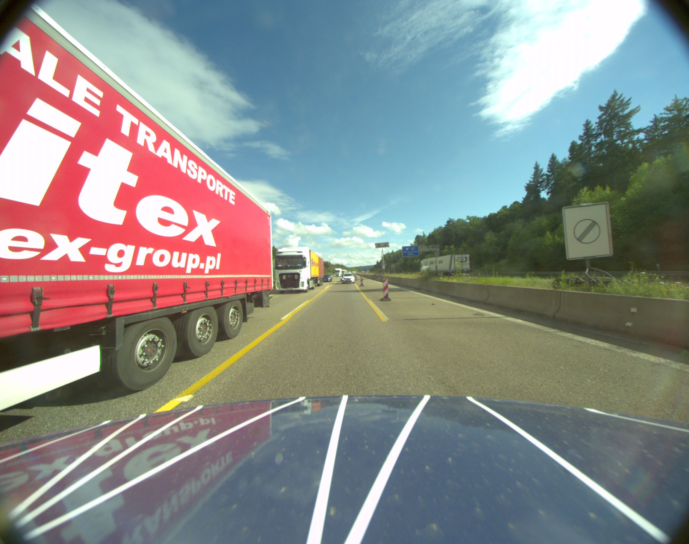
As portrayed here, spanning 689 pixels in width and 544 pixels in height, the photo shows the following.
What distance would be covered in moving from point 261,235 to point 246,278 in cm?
201

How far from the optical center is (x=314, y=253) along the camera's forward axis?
25337 mm

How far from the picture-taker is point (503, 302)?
958 centimetres

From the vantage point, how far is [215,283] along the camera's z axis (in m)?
5.28

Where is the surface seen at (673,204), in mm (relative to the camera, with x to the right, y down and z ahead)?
(25620, -5507, 18932)

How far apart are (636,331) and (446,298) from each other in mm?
8577

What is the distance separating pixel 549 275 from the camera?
32.6m

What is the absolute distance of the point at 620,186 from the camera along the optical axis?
5744 centimetres

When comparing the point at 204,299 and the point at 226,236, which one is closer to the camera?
the point at 204,299

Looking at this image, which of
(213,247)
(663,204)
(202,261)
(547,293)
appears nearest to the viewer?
(202,261)

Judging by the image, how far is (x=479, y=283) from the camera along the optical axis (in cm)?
1195

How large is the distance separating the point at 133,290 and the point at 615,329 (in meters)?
9.16

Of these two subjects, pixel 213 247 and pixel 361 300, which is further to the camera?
pixel 361 300

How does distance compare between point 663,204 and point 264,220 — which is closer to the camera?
point 264,220

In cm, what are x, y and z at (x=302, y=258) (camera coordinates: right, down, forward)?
(-352, -130, 1957)

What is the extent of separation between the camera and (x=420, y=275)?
78.9 ft

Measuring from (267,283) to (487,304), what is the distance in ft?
29.8

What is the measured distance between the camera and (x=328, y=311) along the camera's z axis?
10477 millimetres

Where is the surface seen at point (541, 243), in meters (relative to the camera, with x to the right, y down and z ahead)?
(26.02, -4.07, 32.14)

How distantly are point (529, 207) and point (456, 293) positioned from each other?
8524 cm

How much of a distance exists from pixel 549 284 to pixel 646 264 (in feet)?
81.9

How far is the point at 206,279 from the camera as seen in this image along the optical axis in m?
4.72

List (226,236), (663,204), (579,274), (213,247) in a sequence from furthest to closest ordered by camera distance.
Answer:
(579,274) > (663,204) > (226,236) > (213,247)
